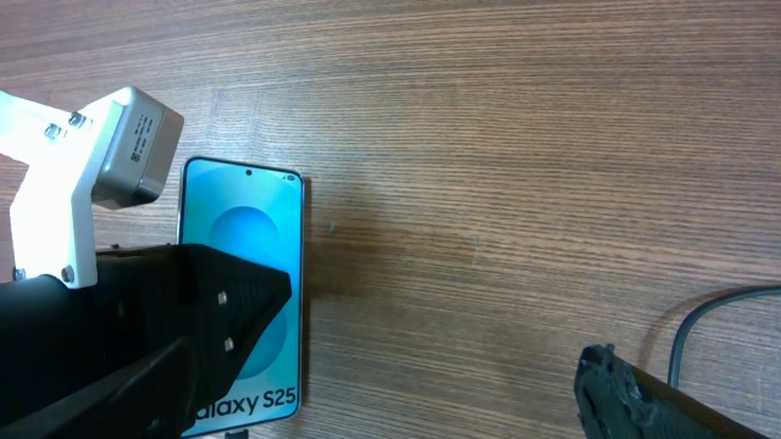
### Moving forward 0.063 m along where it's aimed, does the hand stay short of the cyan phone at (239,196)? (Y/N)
Y.

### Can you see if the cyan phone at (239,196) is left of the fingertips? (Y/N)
Y.

